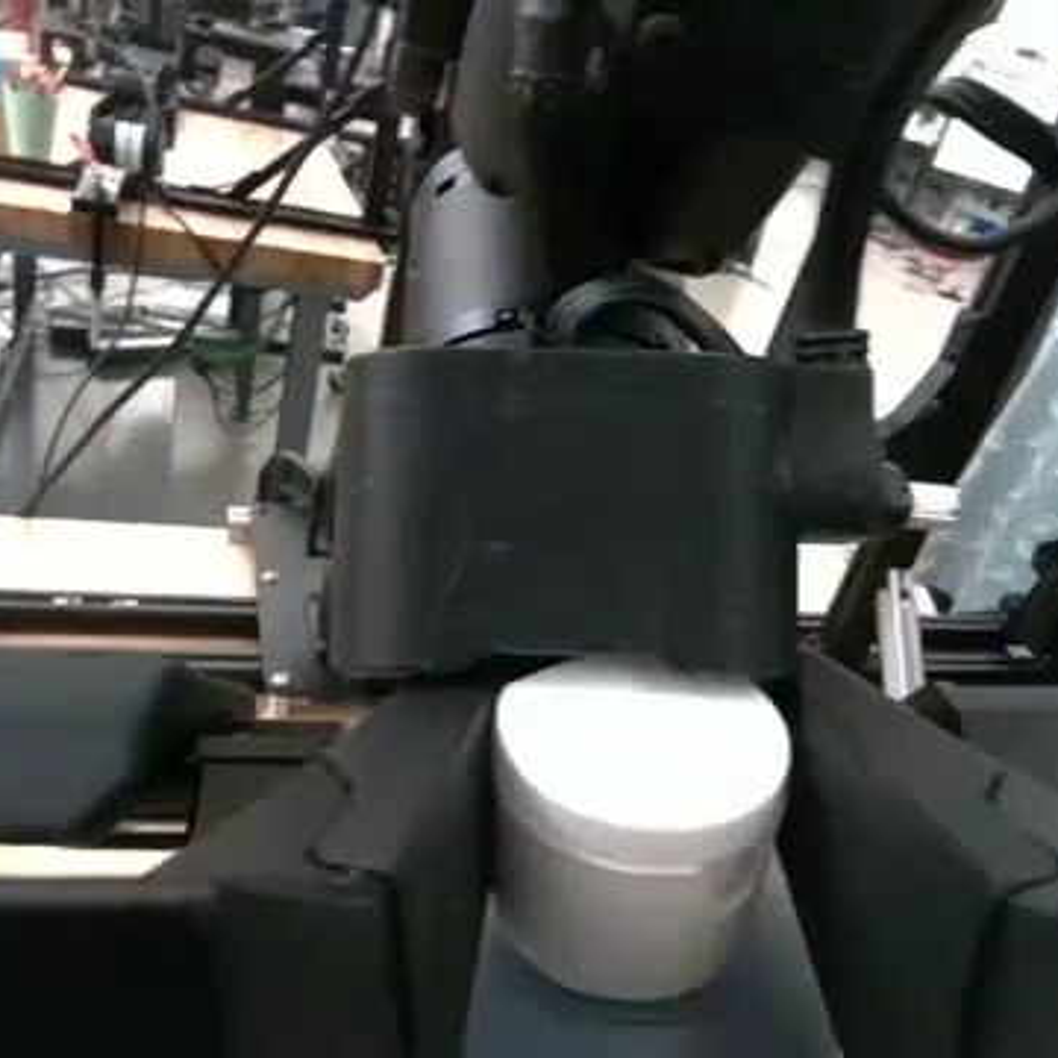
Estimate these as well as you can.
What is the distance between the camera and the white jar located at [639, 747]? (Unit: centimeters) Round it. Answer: Depth: 8 centimeters.
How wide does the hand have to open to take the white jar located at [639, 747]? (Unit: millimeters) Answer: Approximately 24 millimeters.
